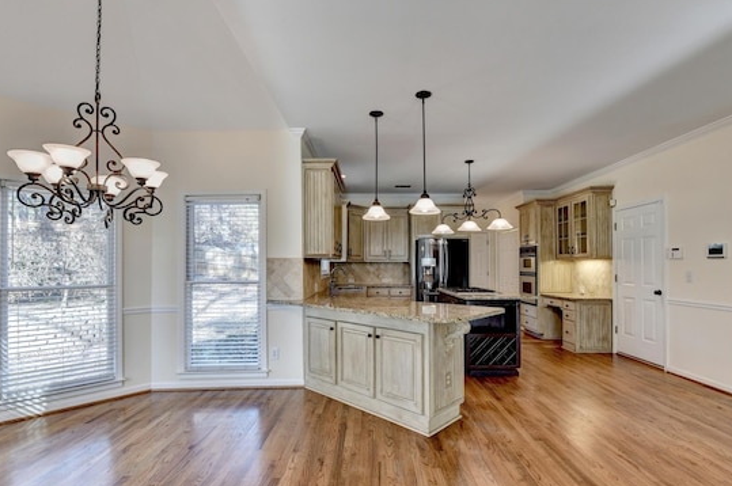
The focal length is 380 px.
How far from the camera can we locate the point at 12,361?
127 inches

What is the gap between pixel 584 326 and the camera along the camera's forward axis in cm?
535

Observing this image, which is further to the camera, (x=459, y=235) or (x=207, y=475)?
(x=459, y=235)

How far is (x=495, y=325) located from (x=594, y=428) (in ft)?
5.40

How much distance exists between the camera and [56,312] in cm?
342

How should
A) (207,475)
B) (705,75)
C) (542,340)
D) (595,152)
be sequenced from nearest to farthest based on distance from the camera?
(207,475) → (705,75) → (595,152) → (542,340)

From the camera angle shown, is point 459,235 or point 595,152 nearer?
point 595,152

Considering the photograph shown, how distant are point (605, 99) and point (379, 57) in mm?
2036

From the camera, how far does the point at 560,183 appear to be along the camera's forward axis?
6547 mm

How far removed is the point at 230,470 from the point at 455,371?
1.78m

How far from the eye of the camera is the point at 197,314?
390 centimetres

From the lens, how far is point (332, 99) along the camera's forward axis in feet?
10.7

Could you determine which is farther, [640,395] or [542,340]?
[542,340]

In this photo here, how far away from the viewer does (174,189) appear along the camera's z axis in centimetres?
396

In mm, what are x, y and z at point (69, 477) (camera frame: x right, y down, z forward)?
(-1801, 1431, 2291)

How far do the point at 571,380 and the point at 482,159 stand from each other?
2.90 metres

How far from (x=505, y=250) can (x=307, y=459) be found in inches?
238

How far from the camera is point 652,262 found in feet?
15.2

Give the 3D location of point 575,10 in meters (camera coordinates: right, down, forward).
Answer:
(1.15, -1.27, 2.11)

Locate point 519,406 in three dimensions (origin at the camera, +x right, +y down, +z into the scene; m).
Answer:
(1.39, 1.49, 3.33)

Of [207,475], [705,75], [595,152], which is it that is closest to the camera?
[207,475]

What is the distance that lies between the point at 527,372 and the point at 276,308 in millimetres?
3014

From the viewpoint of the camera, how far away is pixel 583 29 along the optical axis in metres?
2.27
